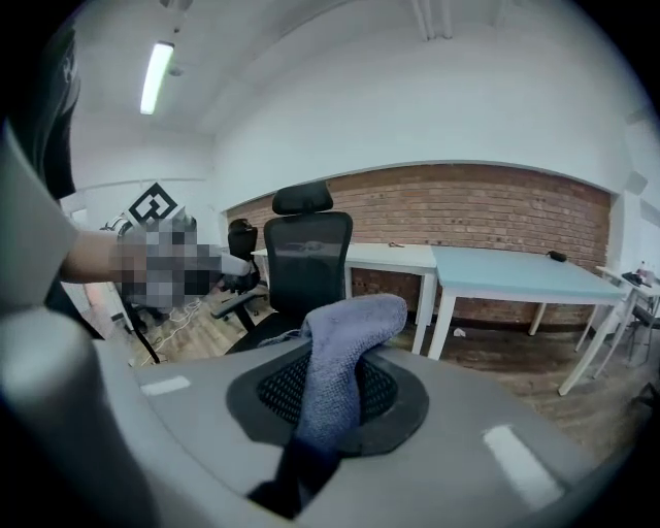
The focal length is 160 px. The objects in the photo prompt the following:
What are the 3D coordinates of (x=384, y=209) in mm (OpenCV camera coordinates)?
(456, -492, 1309)

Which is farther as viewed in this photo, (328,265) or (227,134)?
(227,134)

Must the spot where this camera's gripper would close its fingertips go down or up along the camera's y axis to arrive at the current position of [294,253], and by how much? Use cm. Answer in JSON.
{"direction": "up", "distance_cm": 11.5}

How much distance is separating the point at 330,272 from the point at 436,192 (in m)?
1.088

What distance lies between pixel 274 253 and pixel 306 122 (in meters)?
1.629

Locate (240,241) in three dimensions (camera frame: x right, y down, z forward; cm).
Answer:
(-98.3, -24.4, 150.0)

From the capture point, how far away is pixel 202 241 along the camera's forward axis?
7.944ft

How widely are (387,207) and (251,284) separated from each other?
5.422 feet

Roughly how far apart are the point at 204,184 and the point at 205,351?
295.5 centimetres

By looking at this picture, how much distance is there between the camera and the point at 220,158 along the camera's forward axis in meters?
2.363

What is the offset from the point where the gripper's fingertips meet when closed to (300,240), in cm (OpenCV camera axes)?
(-16.7, -18.1, 70.4)

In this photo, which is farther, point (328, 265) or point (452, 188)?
point (452, 188)

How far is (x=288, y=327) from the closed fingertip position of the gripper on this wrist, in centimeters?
74.8

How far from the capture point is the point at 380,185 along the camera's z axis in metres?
1.267

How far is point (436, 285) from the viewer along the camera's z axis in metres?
1.187

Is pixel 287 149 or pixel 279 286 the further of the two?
pixel 287 149

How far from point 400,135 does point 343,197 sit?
76.2 centimetres

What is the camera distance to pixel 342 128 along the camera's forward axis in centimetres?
121.6

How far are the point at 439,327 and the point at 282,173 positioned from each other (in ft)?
6.919

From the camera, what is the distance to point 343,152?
4.212 ft

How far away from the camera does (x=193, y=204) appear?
7.157 ft

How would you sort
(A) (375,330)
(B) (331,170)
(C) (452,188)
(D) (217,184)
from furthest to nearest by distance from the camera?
(D) (217,184), (B) (331,170), (C) (452,188), (A) (375,330)

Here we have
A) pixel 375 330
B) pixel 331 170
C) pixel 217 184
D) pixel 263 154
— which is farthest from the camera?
pixel 217 184

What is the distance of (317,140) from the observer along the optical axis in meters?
1.378

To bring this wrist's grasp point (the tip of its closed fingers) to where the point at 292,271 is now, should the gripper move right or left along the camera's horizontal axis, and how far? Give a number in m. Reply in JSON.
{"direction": "left", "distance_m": 0.216}

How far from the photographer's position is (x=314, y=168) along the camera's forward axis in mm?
1484

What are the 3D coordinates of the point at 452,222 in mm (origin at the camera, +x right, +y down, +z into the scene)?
(954, -341, 1043)
